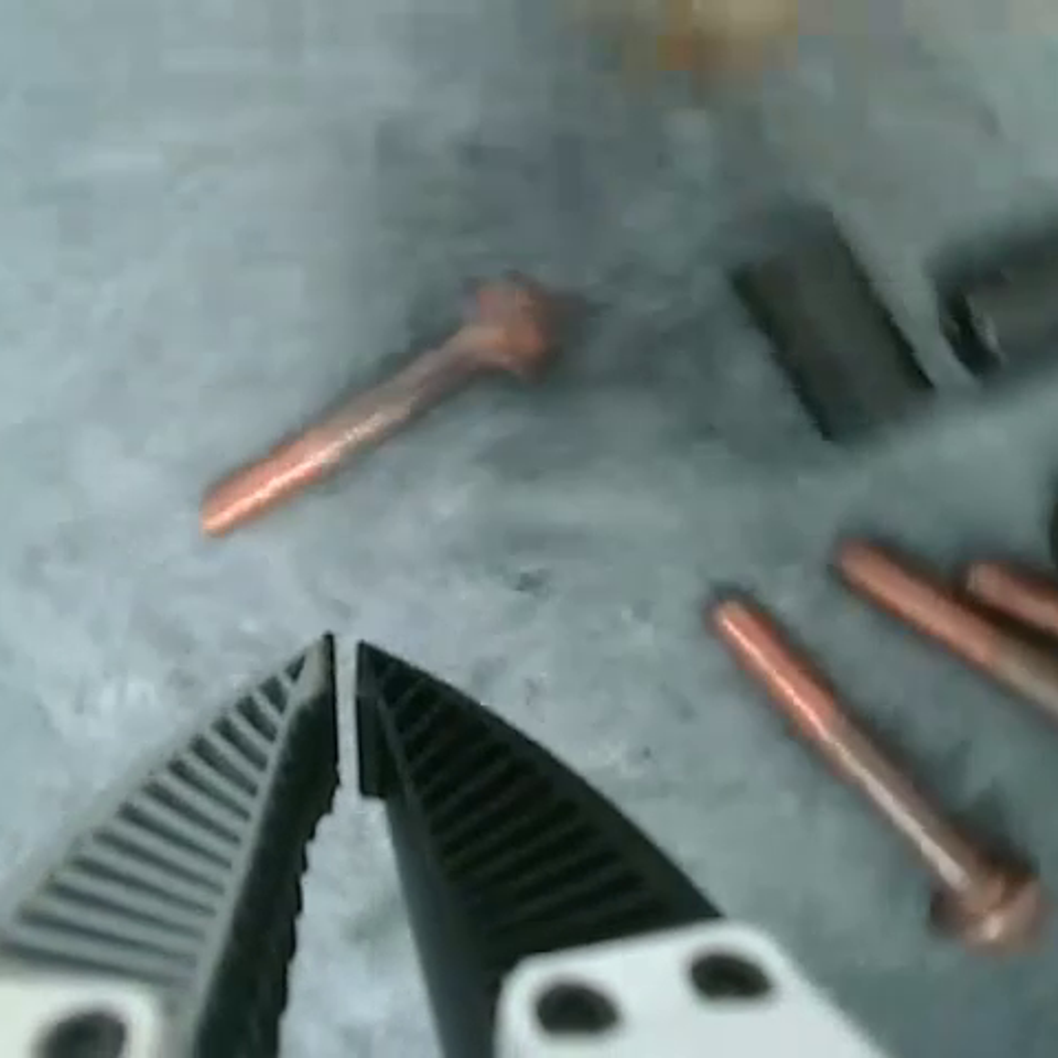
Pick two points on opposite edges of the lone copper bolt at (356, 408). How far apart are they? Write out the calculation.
Physical size: about 7.3 cm
Edges: (214, 483), (556, 304)
Size in the image = sqrt((556 - 214)^2 + (483 - 304)^2) = 386 px
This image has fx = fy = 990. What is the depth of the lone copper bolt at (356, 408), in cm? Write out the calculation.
Depth = focal length * physical size / size in the image = 990 * 7.3 / 386 = 18.7 cm
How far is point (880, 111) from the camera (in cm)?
16.0
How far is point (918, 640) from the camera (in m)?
0.173
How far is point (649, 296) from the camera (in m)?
0.172
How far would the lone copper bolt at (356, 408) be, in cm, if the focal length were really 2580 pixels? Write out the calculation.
Depth = focal length * physical size / size in the image = 2580 * 7.3 / 386 = 48.8 cm
